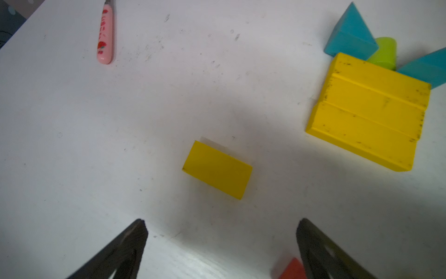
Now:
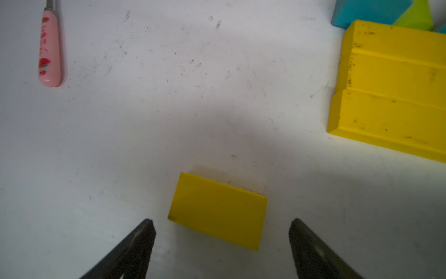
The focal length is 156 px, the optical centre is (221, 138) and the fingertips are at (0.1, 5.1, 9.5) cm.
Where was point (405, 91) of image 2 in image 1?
[364, 110]
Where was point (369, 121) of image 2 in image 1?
[334, 127]
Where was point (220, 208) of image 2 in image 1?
[220, 168]
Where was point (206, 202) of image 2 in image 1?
[211, 163]
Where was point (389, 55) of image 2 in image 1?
[357, 83]
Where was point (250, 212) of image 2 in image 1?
[240, 174]
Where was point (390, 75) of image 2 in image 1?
[355, 97]
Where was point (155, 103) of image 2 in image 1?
[181, 89]
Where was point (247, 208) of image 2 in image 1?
[238, 171]
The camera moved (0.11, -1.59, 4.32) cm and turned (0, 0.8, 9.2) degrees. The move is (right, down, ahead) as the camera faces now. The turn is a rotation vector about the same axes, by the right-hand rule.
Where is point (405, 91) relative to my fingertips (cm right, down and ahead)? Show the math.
In image 1: (364, 110)
Lens distortion: small
Corrected for the turn = (364, 110) rotated by (0, -0.8, -9.2) degrees = (354, 88)
Disparity in x = 354 - 405 = -51 px
Pixels from centre = 354 - 221 = 133 px
Depth = (focal length * move right - pixels from centre * move ahead) / disparity = (156 * 0.11 - 133 * 4.32) / (-51) = (17.16 - 574.56) / (-51) = -557.4 / (-51) = 10.9 cm
Right of the camera ≈ 12.9 cm
Down from the camera ≈ -3.1 cm
From the fingertips = (right, down, depth) - fingertips = (12.9, -3.1, 10.9) - (0.1, 5.1, 9.5) = (12.8, -8.2, 1.4) cm
If I closed now, would that point be between the fingertips? no
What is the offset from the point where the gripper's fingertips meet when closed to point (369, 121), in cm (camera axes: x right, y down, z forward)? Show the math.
In image 1: (334, 127)
Lens distortion: small
Corrected for the turn = (334, 127) rotated by (0, -0.8, -9.2) degrees = (328, 110)
Disparity in x = 328 - 369 = -41 px
Pixels from centre = 328 - 221 = 107 px
Depth = (focal length * move right - pixels from centre * move ahead) / disparity = (156 * 0.11 - 107 * 4.32) / (-41) = (17.16 - 462.24) / (-41) = -445.08 / (-41) = 10.9 cm
Right of the camera = (x - centre x) * depth / focal length = (369 - 221) * 10.9 / 156 = 10.3 cm
Down from the camera = (y - centre y) * depth / focal length = (121 - 138) * 10.9 / 156 = -1.2 cm
From the fingertips = (right, down, depth) - fingertips = (10.3, -1.2, 10.9) - (0.1, 5.1, 9.5) = (10.2, -6.3, 1.4) cm
If I closed now, would that point be between the fingertips? no
